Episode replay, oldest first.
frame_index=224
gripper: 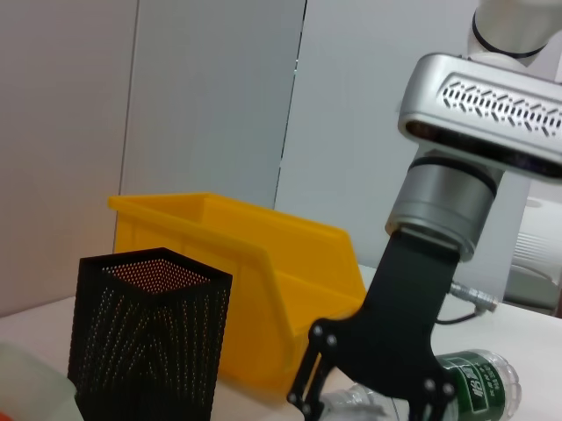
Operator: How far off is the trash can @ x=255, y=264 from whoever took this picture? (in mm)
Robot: 411
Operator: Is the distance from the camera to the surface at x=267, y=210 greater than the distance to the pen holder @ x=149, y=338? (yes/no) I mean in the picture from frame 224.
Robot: Yes
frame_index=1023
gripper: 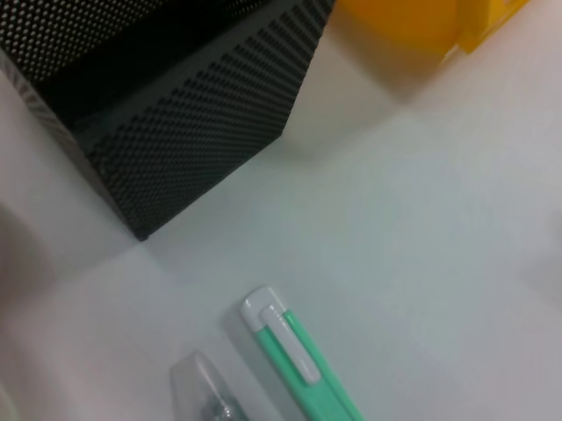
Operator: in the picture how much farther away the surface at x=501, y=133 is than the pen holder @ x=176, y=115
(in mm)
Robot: 111
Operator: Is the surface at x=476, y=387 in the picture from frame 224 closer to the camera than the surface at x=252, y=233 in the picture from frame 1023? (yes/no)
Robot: No
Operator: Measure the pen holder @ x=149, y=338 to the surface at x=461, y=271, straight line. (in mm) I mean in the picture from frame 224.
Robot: 683
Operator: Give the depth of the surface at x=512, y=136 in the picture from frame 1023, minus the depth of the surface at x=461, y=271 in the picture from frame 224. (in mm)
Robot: -646
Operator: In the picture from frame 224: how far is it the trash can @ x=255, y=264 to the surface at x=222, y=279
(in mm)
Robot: 63
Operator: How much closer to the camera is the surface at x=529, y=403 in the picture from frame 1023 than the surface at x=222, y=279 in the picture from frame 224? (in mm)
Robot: 147
